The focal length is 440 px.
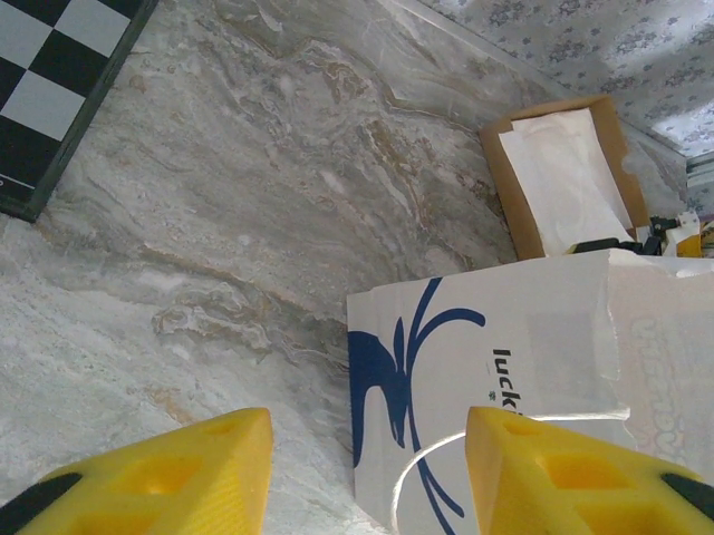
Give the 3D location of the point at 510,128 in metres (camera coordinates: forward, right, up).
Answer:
(0.517, 0.176, 0.166)

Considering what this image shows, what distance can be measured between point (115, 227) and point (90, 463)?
34.9cm

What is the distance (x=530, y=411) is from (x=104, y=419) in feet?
1.052

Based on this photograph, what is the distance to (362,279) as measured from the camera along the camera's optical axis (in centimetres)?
46.7

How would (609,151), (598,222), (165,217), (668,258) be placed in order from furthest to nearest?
1. (609,151)
2. (598,222)
3. (165,217)
4. (668,258)

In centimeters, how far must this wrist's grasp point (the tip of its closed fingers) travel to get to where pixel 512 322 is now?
17.3

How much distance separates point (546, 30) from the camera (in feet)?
1.946

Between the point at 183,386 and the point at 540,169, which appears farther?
the point at 540,169

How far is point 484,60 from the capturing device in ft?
1.950

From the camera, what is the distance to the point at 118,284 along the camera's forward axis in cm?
36.4

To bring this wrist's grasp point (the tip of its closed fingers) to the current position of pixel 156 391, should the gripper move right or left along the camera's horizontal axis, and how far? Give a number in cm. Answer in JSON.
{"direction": "left", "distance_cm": 17.5}

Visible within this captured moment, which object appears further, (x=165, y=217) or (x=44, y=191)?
(x=165, y=217)

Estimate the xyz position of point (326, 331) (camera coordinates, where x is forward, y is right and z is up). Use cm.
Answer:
(44.2, -3.6, -6.4)

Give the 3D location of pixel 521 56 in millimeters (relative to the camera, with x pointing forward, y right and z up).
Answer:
(642, 235, 313)

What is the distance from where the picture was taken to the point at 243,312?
40.7 cm

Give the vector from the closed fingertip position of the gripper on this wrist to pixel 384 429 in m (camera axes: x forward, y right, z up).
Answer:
(0.287, 0.018, -0.105)

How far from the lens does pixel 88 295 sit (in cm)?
35.3

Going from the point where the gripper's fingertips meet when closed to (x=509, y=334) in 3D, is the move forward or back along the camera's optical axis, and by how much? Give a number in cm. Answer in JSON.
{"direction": "forward", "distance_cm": 15.4}

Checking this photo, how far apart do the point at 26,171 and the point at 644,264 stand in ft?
1.299

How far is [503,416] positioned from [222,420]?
5.3 cm

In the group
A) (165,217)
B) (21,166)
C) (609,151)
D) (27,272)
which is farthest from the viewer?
(609,151)

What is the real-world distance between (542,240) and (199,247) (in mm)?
370

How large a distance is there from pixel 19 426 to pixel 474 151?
0.539 metres

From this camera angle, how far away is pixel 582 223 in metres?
0.550

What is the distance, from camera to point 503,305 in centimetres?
25.0

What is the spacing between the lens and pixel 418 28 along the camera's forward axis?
54.8 cm

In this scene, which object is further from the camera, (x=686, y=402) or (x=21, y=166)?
(x=21, y=166)
